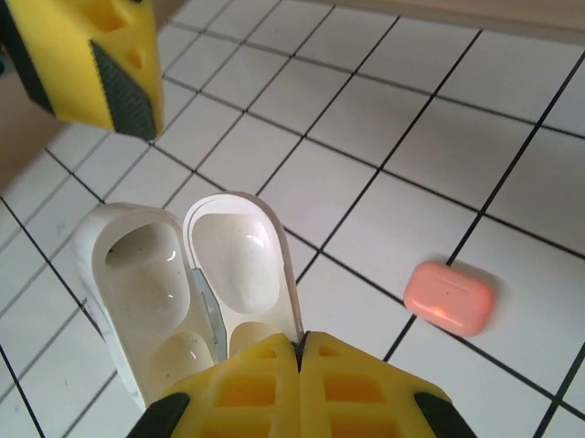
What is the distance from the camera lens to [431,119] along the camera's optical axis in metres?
0.356

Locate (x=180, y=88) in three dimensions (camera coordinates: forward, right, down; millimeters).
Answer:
(528, -164, -198)

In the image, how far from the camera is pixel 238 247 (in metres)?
0.076

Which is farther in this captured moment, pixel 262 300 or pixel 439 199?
pixel 439 199

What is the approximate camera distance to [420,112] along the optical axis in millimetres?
367

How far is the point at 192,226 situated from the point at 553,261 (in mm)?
287

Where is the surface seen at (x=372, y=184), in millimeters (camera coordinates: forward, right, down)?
(347, 77, -37)

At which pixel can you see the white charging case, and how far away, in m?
(164, 274), 0.085 m

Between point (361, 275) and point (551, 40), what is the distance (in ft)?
0.981

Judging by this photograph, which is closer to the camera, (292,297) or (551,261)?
(292,297)

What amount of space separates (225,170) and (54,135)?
36.8cm

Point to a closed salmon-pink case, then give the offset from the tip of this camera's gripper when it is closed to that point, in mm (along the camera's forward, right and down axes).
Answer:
(450, 297), offset (166, 112, 20)

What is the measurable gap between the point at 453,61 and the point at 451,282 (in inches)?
9.83

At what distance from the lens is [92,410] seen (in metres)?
0.341

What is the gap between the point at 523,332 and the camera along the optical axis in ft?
0.828

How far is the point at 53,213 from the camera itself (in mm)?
499

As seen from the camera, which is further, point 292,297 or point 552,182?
point 552,182

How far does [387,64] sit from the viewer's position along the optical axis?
1.344 ft

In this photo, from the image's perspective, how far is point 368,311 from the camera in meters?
0.295
